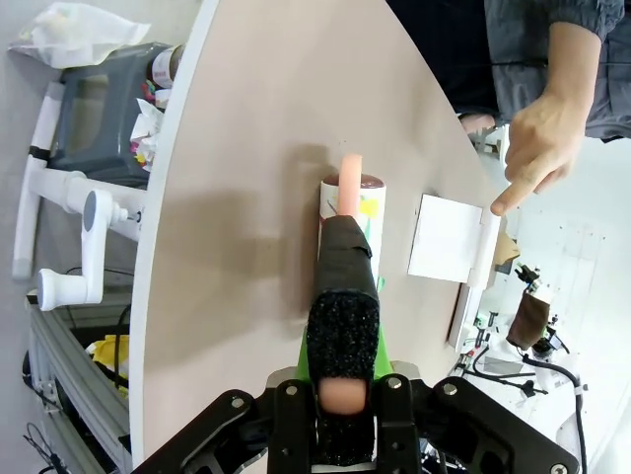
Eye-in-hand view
closer to camera: pixel column 165, row 199 or pixel column 454, row 218?
Answer: pixel column 165, row 199
checking depth order, pixel column 609, row 189 or pixel column 270, row 90 nearer the camera?
Answer: pixel column 270, row 90
Camera-to-pixel column 151, row 93 range? I need it in cm. No need to be exact.
Answer: 50
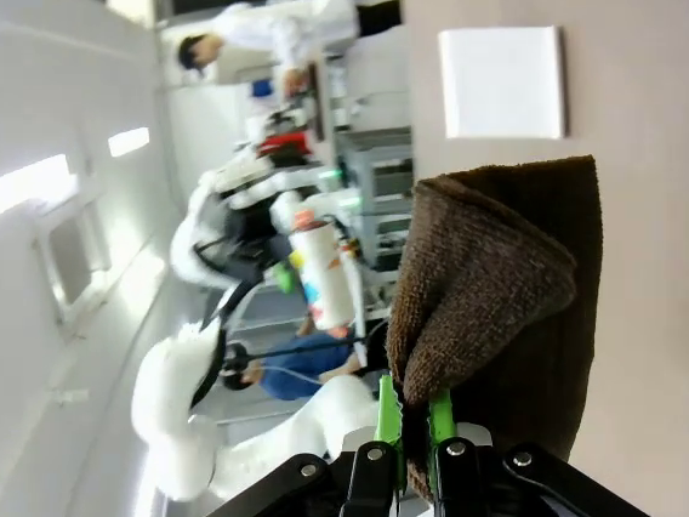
closer to camera: pixel column 597, row 131 or pixel column 69, row 114?
Answer: pixel column 597, row 131
checking depth order, pixel column 440, row 488 or pixel column 117, row 425 nearer the camera?
Answer: pixel column 440, row 488
Camera-to-pixel column 112, row 373 range? I need it in cm. No need to be exact.
Answer: 273
